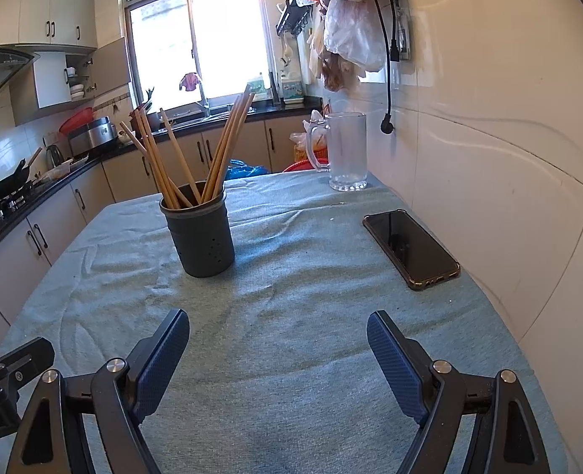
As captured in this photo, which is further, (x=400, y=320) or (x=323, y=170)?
(x=323, y=170)

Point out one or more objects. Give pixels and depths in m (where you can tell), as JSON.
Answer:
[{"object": "black smartphone", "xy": [411, 248], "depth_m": 0.319}, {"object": "dark grey perforated utensil holder", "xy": [203, 237], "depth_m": 0.287}, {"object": "wooden chopsticks", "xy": [224, 149], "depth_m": 0.285}, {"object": "clear glass mug", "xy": [346, 153]}]

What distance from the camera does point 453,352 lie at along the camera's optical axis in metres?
0.191

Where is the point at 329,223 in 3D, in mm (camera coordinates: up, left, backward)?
(22, -60, -404)

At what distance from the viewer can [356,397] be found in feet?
0.571

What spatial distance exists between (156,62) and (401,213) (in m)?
2.177

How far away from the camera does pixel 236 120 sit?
0.272 meters

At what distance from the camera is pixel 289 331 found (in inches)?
9.42

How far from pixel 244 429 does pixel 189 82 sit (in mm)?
1867

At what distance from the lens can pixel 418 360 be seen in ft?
0.246

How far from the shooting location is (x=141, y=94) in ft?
5.297

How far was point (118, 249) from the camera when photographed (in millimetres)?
393

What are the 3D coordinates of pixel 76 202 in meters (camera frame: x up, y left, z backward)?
(0.199, 1.169, -1.039)

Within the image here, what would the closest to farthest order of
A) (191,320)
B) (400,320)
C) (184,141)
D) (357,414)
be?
(357,414), (400,320), (191,320), (184,141)

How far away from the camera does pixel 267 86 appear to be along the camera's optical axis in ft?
5.645

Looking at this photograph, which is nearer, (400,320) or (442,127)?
(400,320)

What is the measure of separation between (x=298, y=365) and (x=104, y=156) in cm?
173.3

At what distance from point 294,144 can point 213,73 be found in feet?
3.215
